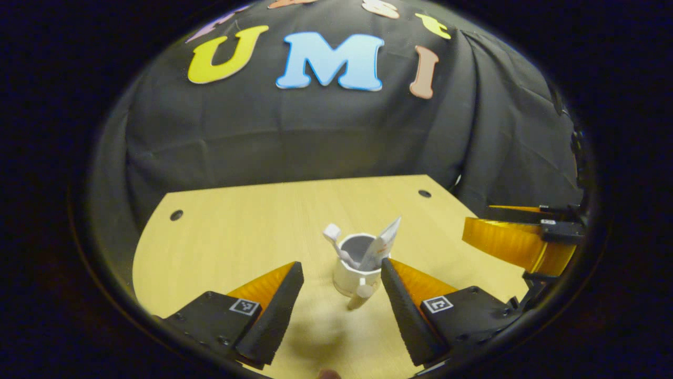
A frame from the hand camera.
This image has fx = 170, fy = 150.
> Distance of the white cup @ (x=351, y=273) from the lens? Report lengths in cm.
approximately 19.9 cm
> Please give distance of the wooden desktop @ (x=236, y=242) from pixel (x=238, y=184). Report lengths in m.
approximately 0.385 m
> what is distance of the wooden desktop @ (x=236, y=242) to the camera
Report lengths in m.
approximately 0.326 m
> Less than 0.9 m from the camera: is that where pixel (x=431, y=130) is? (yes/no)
yes
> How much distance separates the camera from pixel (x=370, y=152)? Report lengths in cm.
approximately 68.6 cm
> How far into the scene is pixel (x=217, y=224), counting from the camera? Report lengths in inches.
approximately 14.4 in
